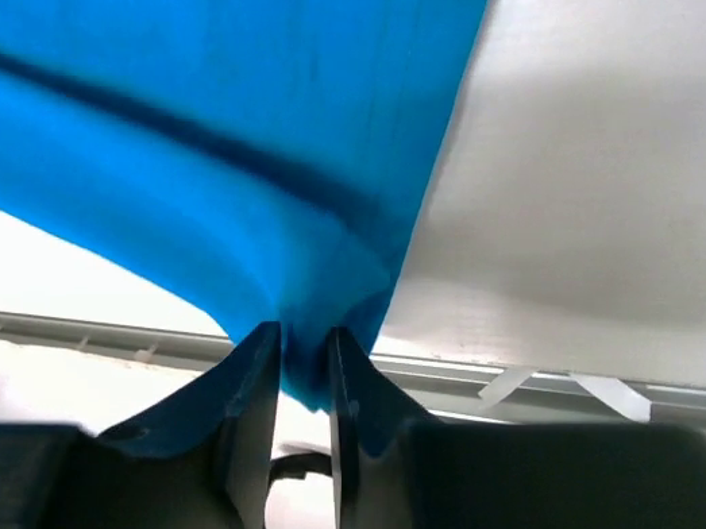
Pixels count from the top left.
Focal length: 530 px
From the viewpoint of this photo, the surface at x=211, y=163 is 15.1 cm away.
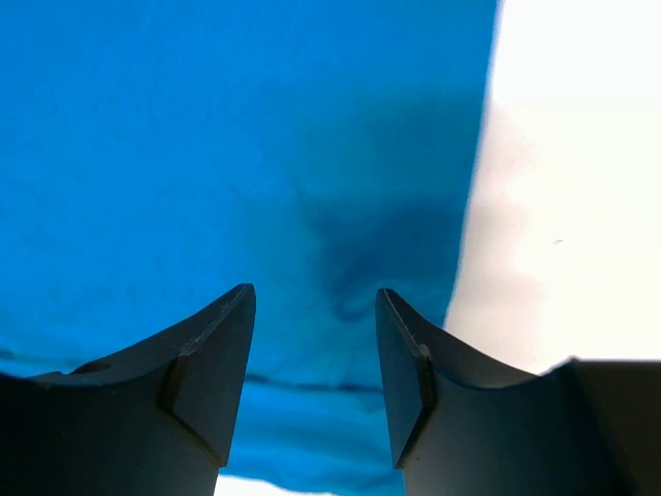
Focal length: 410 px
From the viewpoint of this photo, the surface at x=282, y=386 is 25.5 cm away.
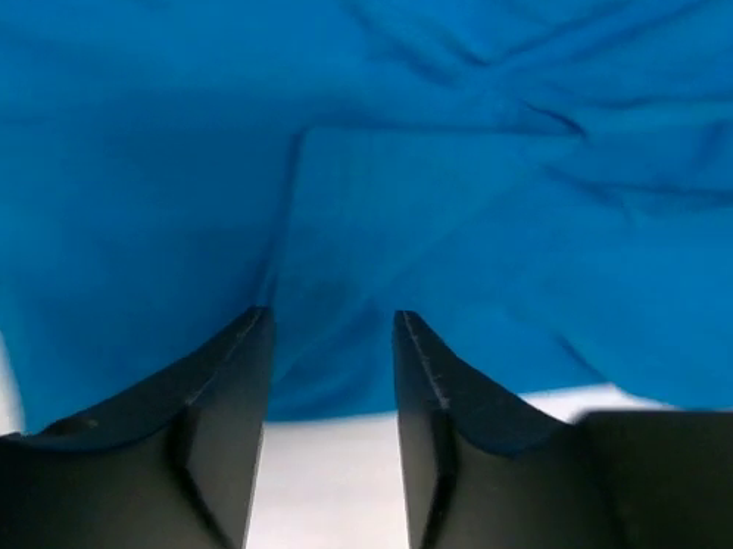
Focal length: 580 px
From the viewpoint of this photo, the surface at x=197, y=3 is 15.9 cm away.
